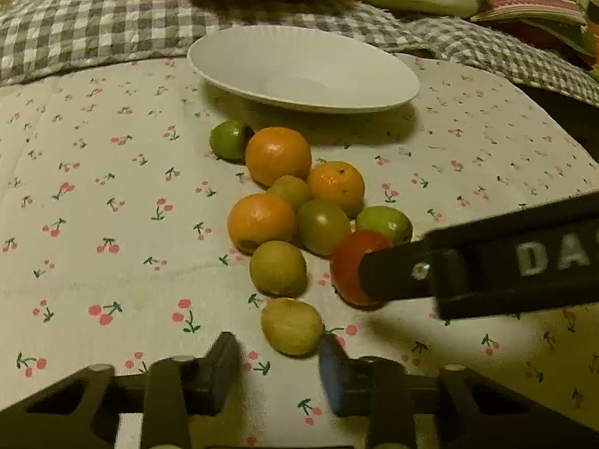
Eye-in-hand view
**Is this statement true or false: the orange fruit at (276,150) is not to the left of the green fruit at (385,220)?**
false

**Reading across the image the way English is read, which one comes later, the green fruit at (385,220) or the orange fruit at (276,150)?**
the green fruit

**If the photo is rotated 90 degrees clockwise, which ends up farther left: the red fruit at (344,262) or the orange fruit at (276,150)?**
the red fruit

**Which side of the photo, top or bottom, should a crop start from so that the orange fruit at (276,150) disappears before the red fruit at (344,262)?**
top

